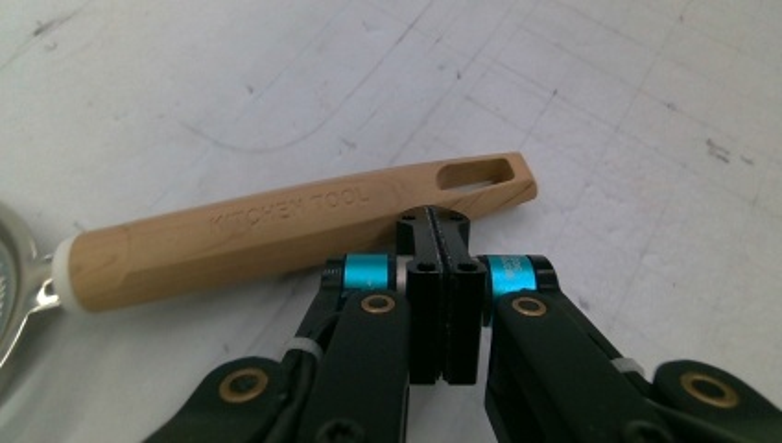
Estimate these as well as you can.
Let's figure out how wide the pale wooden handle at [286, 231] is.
Maybe 21 millimetres.
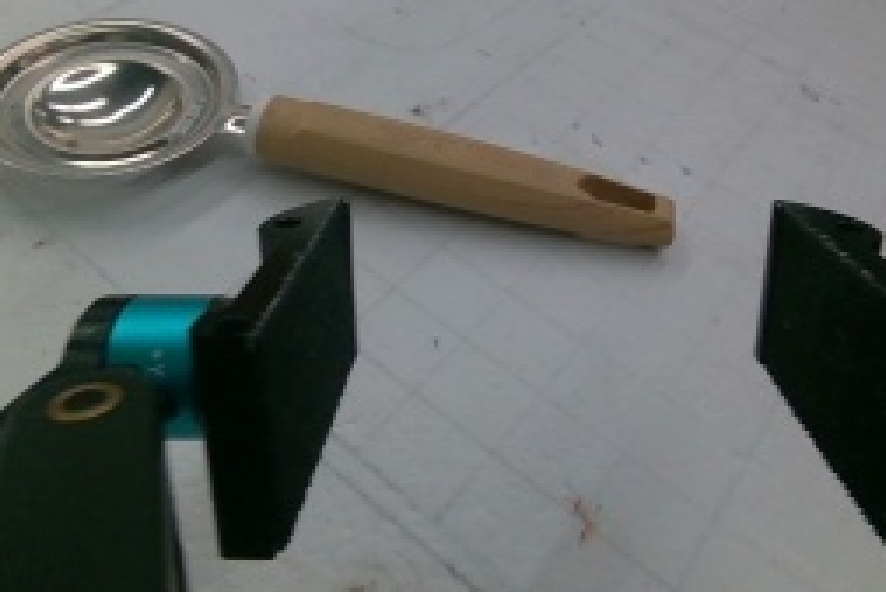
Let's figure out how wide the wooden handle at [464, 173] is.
Maybe 20 millimetres.
